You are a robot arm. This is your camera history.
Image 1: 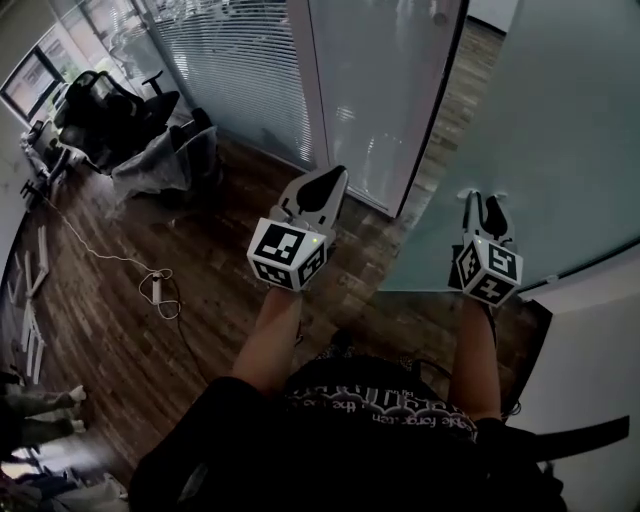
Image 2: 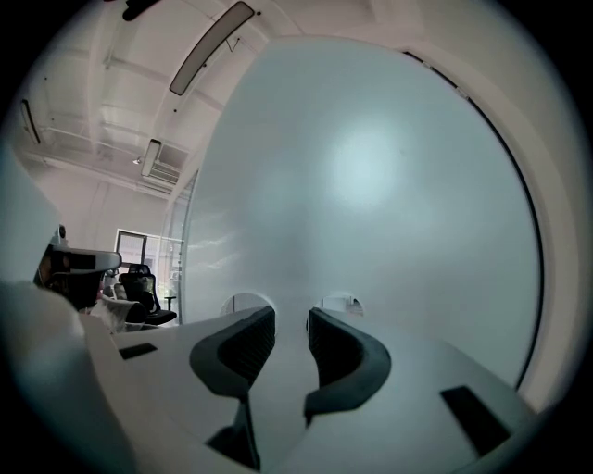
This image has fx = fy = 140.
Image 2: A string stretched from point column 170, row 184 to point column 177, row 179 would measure 0.23 metres.
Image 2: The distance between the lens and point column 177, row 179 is 2.71 metres.
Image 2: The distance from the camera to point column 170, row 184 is 2.69 metres.
